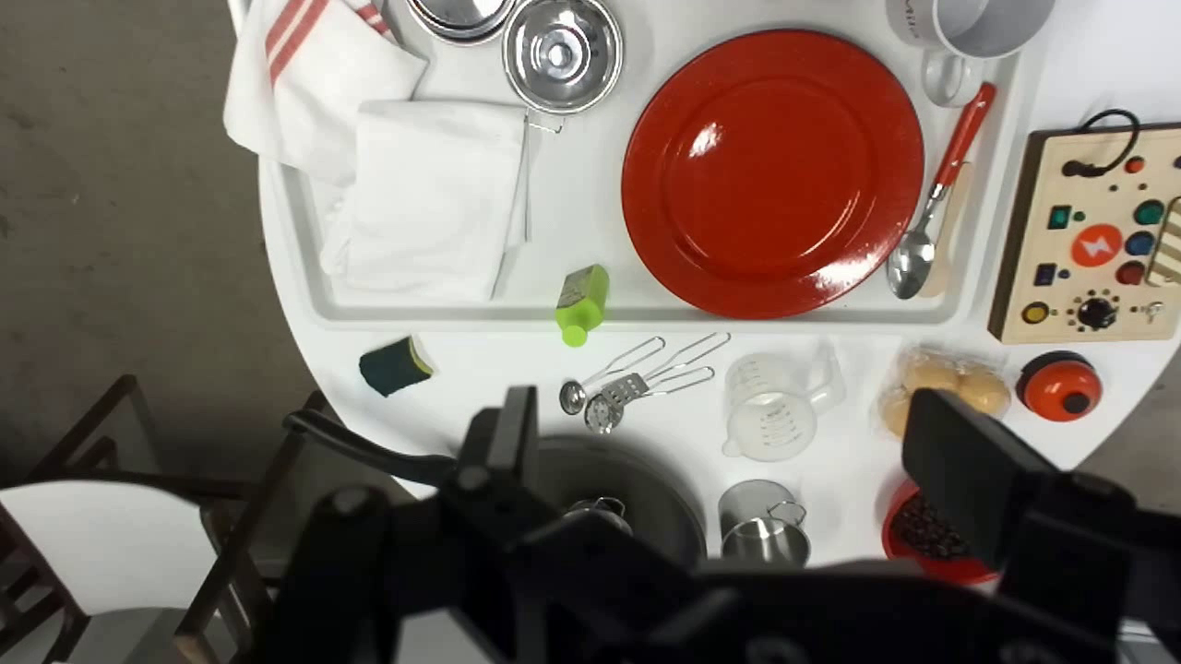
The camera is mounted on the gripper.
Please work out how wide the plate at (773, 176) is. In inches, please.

10.0 in

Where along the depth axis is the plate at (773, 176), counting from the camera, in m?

0.596 m

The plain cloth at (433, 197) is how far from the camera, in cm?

60.6 cm

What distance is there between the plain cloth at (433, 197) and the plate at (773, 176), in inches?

11.9 in

